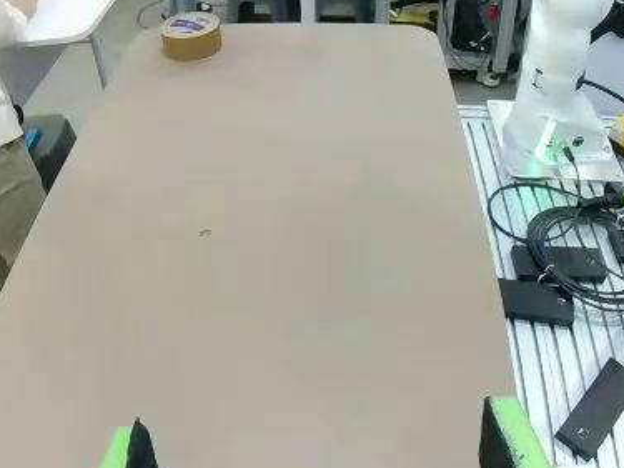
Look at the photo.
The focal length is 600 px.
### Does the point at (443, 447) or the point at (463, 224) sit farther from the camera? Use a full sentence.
Of the point at (443, 447) and the point at (463, 224), the one sitting further away is the point at (463, 224).

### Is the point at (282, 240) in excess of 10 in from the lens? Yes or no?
Yes

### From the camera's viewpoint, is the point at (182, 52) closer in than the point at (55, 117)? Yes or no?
Yes

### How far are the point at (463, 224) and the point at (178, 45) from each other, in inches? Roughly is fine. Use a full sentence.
The distance separating the point at (463, 224) and the point at (178, 45) is roughly 24 in.

